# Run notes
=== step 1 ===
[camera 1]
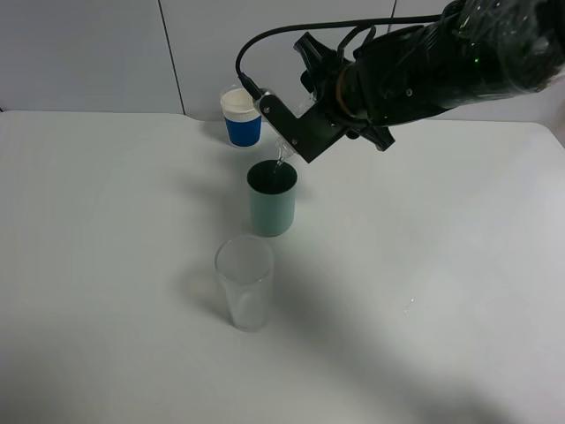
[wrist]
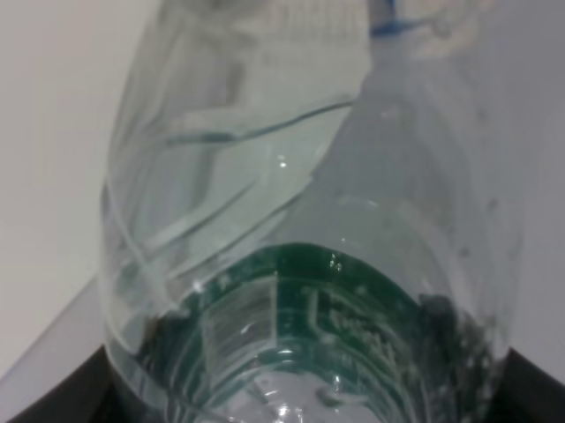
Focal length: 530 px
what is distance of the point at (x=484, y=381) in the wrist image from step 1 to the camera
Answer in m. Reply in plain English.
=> The point at (x=484, y=381) in the wrist image from step 1 sits 0.085 meters from the camera.
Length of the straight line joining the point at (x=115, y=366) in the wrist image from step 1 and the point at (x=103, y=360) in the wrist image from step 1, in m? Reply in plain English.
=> A string stretched from the point at (x=115, y=366) in the wrist image from step 1 to the point at (x=103, y=360) in the wrist image from step 1 would measure 0.004 meters.
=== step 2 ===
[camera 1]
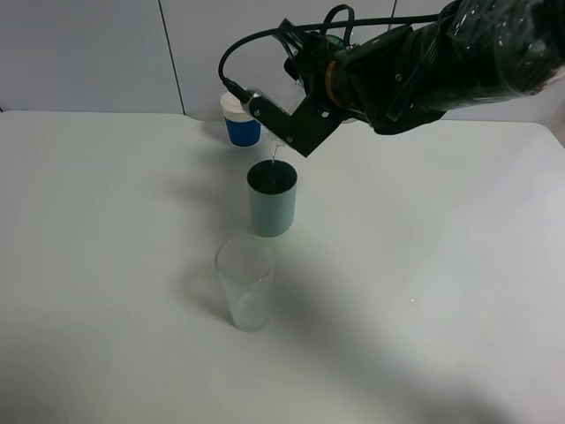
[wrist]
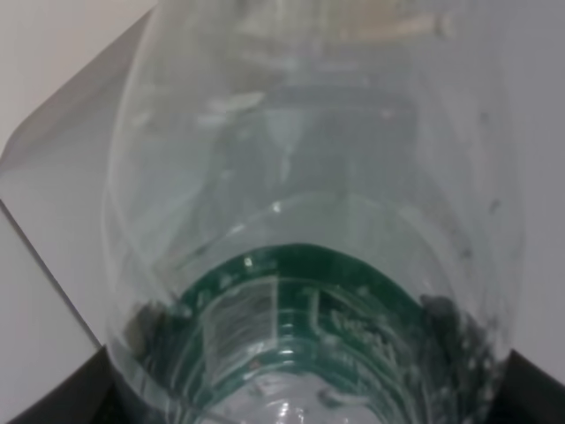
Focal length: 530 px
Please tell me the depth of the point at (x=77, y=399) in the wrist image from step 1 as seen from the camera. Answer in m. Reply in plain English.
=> The depth of the point at (x=77, y=399) in the wrist image from step 1 is 0.080 meters.
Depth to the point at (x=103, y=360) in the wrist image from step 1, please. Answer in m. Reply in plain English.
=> The distance between the lens and the point at (x=103, y=360) in the wrist image from step 1 is 0.091 meters.
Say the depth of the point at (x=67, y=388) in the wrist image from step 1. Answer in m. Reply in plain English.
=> Looking through the camera, the point at (x=67, y=388) in the wrist image from step 1 is about 0.082 meters away.
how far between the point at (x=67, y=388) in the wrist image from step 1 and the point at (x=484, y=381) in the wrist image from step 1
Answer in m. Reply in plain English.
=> Straight-line distance, the point at (x=67, y=388) in the wrist image from step 1 to the point at (x=484, y=381) in the wrist image from step 1: 0.065 meters.
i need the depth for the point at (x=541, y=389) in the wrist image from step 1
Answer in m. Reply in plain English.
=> The point at (x=541, y=389) in the wrist image from step 1 has a depth from the camera of 0.080 meters.
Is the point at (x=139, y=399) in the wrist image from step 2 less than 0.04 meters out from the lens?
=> No
